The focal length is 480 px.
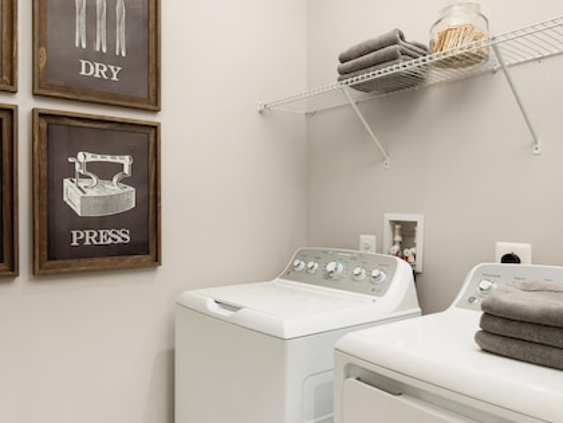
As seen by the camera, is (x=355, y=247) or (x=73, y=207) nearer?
(x=73, y=207)

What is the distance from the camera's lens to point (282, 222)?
2.09m

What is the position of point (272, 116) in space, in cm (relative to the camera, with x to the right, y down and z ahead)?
(-4, -41, 204)

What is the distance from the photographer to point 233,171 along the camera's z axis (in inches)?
74.9

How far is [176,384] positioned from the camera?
5.30 ft

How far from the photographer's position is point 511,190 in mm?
1499

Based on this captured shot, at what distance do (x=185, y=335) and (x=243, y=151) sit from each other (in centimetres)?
78

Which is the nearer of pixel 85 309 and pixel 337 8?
pixel 85 309

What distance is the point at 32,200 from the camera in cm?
138

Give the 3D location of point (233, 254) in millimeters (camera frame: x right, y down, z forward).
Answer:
(-195, 173, 1907)

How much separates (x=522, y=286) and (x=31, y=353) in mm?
1348

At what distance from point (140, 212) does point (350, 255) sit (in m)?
0.75

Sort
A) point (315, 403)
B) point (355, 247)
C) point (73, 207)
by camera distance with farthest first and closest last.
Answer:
point (355, 247) > point (73, 207) > point (315, 403)

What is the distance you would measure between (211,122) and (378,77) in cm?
65

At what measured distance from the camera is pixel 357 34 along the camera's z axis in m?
1.94

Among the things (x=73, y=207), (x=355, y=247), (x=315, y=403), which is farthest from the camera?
(x=355, y=247)

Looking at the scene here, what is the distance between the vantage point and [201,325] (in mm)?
1468

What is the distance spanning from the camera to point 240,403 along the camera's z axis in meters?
1.32

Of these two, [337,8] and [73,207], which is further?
[337,8]

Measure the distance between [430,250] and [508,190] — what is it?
33cm

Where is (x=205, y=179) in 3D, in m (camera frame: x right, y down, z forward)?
(-0.29, -0.12, 1.81)

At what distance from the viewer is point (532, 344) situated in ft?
2.95

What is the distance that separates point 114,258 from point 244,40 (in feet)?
3.35
